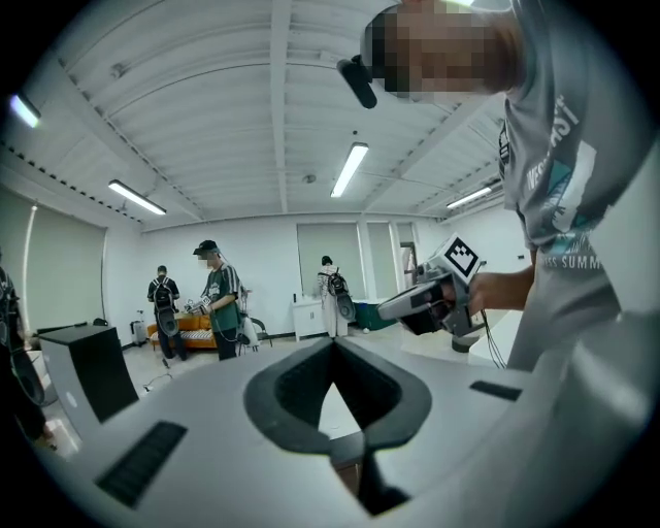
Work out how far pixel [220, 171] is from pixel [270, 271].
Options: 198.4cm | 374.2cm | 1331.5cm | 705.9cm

198.4cm

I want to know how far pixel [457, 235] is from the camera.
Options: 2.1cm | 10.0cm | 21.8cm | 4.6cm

21.8cm

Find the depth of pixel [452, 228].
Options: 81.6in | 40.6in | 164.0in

164.0in

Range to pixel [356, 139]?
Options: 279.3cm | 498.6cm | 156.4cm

156.4cm

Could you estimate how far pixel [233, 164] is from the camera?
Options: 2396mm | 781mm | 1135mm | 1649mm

1649mm

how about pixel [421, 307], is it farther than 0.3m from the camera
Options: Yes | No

No

